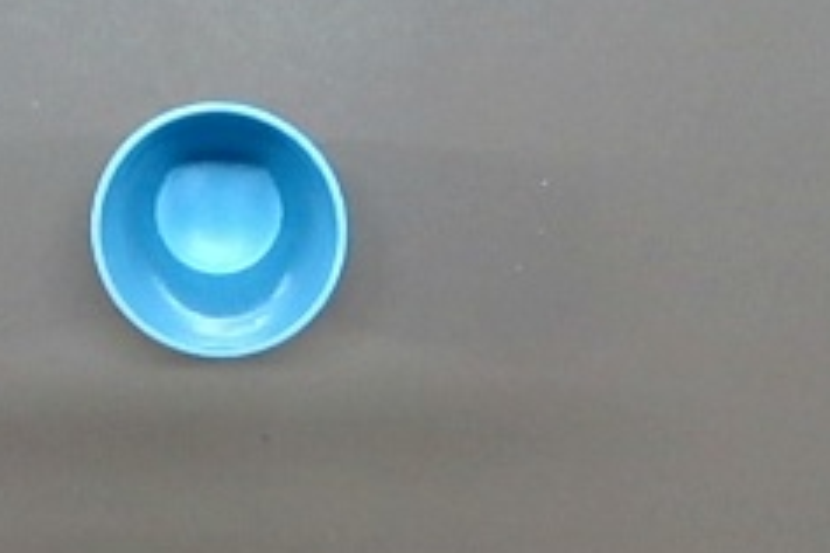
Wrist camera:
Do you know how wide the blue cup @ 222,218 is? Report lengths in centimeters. 8.9
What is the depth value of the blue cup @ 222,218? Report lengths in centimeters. 51.0
